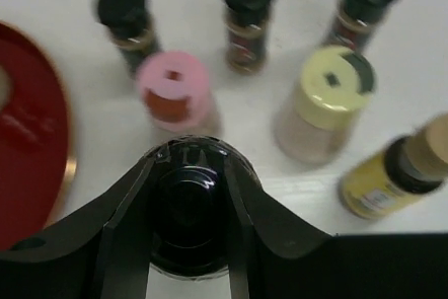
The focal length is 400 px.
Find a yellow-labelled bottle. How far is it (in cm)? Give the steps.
Location: (414, 167)
Opposite edges: (396, 140), (429, 193)
Size in pixels = √((429 − 396)² + (193 − 140)²) = 62 px
True size ≈ 3.4 cm
Distance = focal length × true size / size in pixels = 400 × 3.4 / 62 = 21.9 cm
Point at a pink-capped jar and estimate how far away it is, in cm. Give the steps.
Location: (172, 80)
Opposite edges: (146, 105), (210, 88)
Size in pixels = √((210 − 146)² + (105 − 88)²) = 66 px
True size ≈ 4.3 cm
Distance = focal length × true size / size in pixels = 400 × 4.3 / 66 = 26.1 cm
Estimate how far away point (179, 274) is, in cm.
13.6
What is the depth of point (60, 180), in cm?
34.9
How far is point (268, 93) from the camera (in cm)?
36.7
